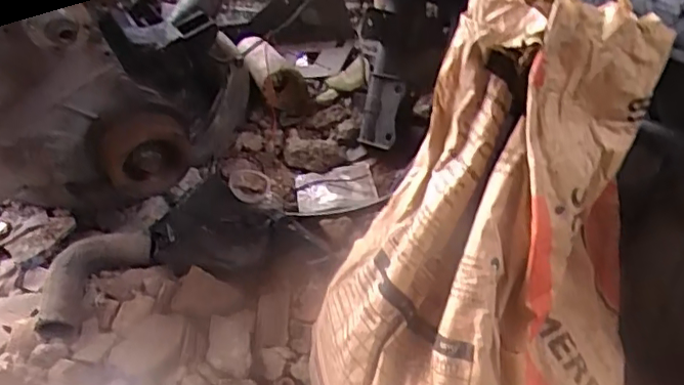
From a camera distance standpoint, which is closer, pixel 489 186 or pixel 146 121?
pixel 489 186

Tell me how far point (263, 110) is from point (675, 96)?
0.832 meters

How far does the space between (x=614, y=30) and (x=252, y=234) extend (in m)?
0.632

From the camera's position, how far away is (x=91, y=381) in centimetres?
81.0

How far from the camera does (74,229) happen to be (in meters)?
0.995

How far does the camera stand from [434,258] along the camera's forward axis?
19.86 inches

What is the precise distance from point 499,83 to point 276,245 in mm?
546

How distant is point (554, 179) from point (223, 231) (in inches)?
24.16

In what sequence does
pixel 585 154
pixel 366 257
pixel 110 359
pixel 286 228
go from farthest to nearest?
1. pixel 286 228
2. pixel 110 359
3. pixel 366 257
4. pixel 585 154

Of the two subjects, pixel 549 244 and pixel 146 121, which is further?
pixel 146 121

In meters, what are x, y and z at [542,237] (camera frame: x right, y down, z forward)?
(0.152, 0.034, 0.453)

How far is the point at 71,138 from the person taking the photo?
0.837 meters

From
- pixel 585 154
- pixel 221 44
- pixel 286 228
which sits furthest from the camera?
pixel 221 44

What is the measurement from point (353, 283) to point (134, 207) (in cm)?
63.5

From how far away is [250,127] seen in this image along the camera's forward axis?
3.863 feet

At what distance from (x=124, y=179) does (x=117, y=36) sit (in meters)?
0.207

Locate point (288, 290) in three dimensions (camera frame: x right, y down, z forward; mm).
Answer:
(-80, 145, 890)

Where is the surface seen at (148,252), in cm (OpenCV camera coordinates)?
(-30.6, 9.5, 95.1)

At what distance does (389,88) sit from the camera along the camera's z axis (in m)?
1.006

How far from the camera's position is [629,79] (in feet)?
1.454

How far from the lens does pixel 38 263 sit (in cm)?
96.8

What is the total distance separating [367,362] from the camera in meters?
0.511

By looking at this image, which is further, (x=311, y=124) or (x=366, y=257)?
(x=311, y=124)
